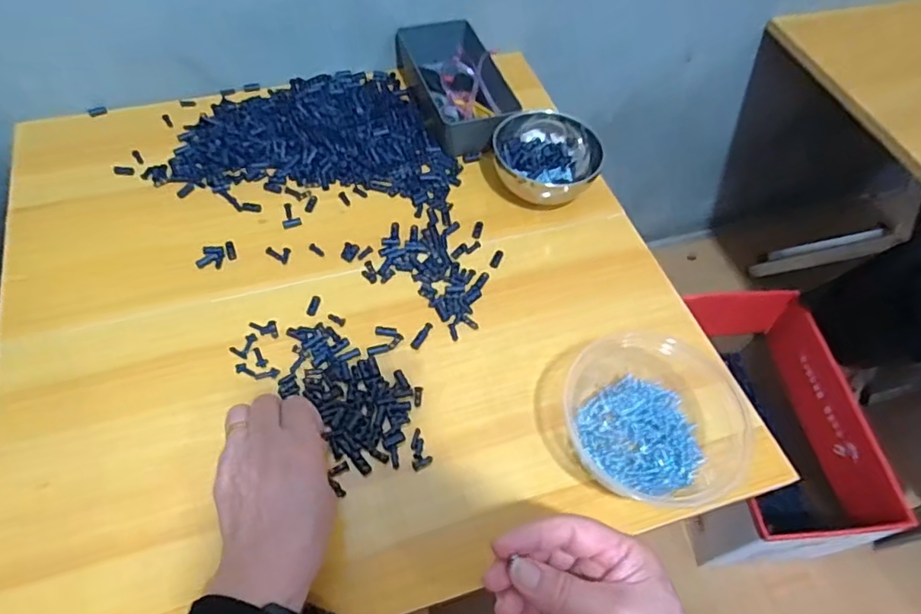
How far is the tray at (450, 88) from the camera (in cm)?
66.4
